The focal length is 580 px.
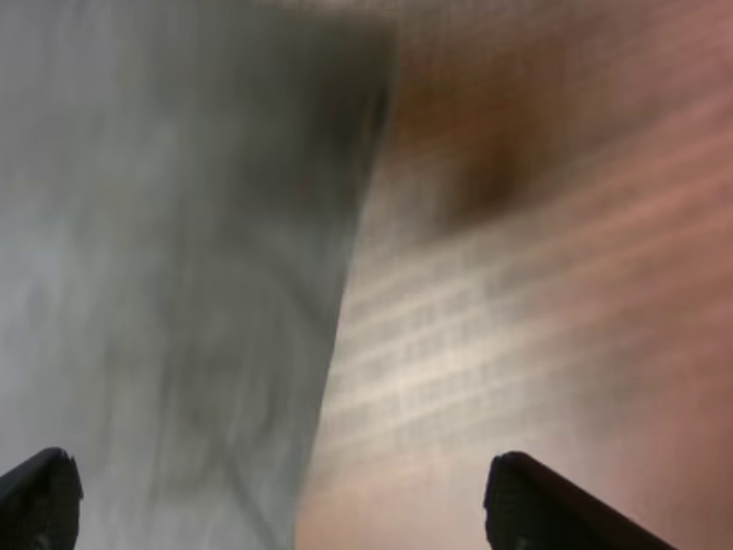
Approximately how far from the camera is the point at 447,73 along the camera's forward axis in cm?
12.5

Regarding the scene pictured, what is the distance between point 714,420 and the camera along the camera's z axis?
0.518 ft

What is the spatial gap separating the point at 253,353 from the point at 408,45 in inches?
3.32

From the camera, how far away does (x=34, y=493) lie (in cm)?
7.3

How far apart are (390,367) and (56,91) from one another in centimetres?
10.6

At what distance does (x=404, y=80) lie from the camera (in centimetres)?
12.5

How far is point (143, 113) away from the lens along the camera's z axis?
12.7 cm

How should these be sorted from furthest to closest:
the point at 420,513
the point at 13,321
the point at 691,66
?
1. the point at 420,513
2. the point at 13,321
3. the point at 691,66

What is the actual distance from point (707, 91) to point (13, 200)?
15.9 cm

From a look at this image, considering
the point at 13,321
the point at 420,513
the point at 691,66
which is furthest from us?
the point at 420,513

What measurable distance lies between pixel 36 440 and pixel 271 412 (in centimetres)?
7.6

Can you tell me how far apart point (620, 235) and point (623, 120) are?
0.085ft

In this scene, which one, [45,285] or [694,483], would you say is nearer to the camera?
[45,285]

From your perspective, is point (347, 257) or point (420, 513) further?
point (420, 513)

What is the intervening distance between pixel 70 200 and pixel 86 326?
0.118 feet

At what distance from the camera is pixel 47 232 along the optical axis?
0.138 meters

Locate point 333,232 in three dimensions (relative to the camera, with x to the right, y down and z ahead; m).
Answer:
(-0.008, -0.010, 0.138)

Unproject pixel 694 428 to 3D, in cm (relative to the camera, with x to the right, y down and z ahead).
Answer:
(8.2, 3.9, 15.9)

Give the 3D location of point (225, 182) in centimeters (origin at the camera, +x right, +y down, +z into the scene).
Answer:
(-3.4, -2.2, 13.3)

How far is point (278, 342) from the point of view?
5.93 inches

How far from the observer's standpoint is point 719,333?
148 millimetres

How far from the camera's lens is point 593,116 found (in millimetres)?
128

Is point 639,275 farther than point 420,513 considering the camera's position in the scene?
No
